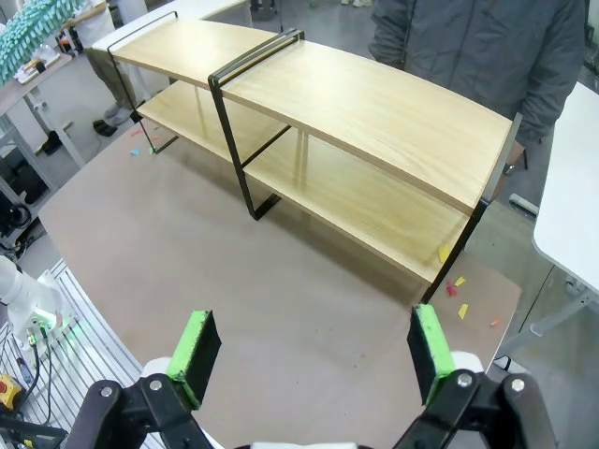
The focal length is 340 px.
The image puts pixel (417,226) at a depth of 52.8 centimetres.
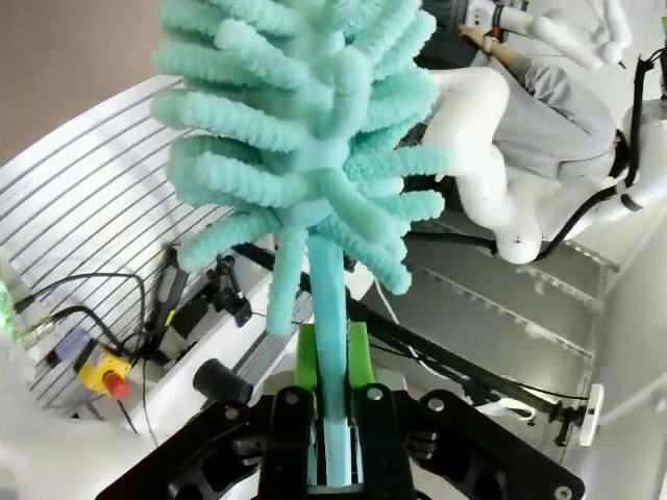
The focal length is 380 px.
The image puts pixel (495,293) at a depth of 304.5 centimetres.
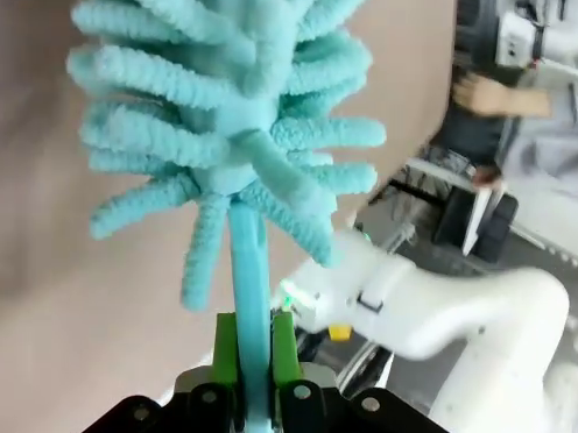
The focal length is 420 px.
The image puts pixel (311,350) at a depth of 78.4 centimetres.
